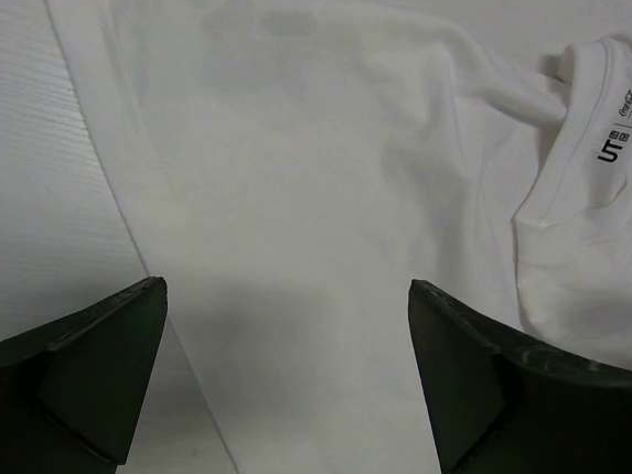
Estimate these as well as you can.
Of the spot at pixel (73, 420) and the spot at pixel (254, 340), nearest the camera position is the spot at pixel (73, 420).
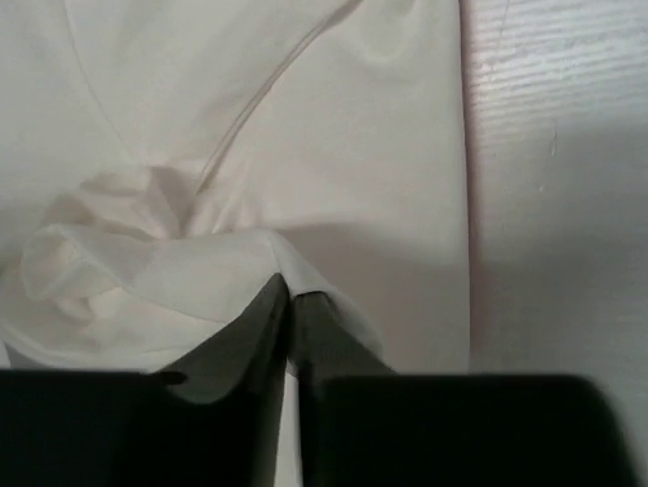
Of the spot at pixel (559, 199) and the spot at pixel (150, 78), nearest the camera position is the spot at pixel (559, 199).
